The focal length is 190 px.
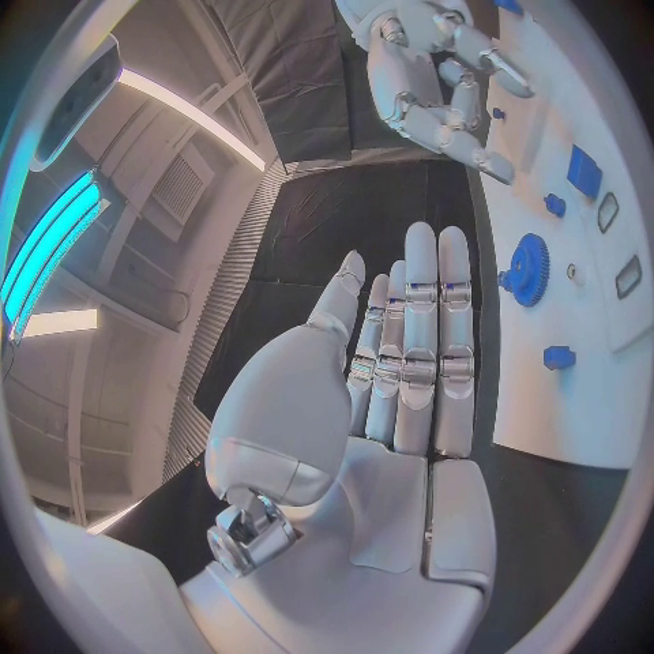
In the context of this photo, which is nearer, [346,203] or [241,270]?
[346,203]

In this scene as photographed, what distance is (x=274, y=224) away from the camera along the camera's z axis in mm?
1203

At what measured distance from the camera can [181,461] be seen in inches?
40.45

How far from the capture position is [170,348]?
1.37m

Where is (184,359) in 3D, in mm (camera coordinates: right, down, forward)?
(-1305, 214, 1336)

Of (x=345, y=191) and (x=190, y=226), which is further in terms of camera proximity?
(x=190, y=226)

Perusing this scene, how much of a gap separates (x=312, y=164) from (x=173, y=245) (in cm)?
158.1

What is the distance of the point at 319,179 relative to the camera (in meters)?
1.13

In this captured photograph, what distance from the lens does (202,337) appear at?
4.324 feet

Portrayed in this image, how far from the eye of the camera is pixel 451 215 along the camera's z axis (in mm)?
686

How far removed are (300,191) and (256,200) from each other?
2.097 ft

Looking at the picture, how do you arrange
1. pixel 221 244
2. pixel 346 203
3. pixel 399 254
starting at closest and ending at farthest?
pixel 399 254, pixel 346 203, pixel 221 244

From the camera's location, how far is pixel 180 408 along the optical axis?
120.5 cm

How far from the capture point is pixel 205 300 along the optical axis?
4.718ft

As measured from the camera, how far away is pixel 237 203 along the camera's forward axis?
5.639 ft

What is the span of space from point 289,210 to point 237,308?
648 millimetres

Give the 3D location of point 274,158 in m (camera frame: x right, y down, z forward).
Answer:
(-0.625, -1.534, 1.676)

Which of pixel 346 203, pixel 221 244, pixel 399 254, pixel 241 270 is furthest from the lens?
pixel 221 244

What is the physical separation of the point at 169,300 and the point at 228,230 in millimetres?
835

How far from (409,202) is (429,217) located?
131 millimetres

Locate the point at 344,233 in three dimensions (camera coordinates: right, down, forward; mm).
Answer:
(72, -401, 912)

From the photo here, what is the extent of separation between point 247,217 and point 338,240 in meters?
1.13

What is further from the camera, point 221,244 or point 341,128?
point 221,244
